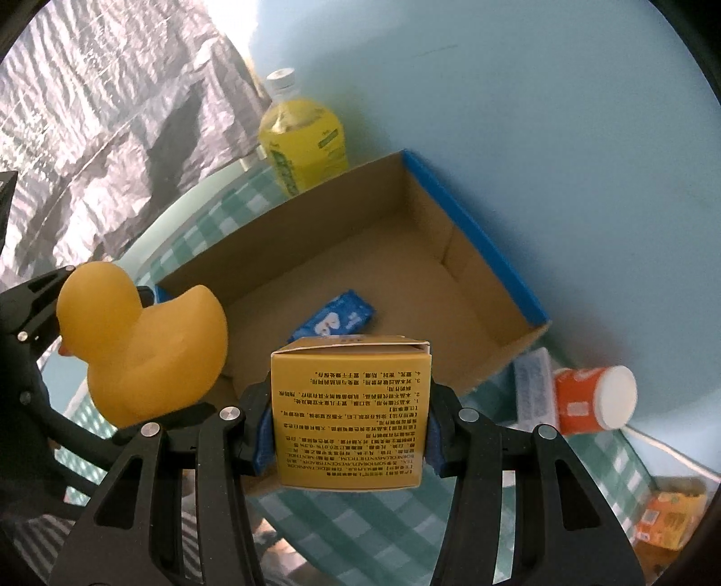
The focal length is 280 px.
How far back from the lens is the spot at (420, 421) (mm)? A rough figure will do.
84
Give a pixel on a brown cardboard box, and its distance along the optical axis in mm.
(361, 271), 340 millimeters
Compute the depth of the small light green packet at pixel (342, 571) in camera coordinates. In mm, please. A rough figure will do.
Small light green packet not visible
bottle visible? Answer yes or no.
Yes
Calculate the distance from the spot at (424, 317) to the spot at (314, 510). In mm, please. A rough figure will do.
259
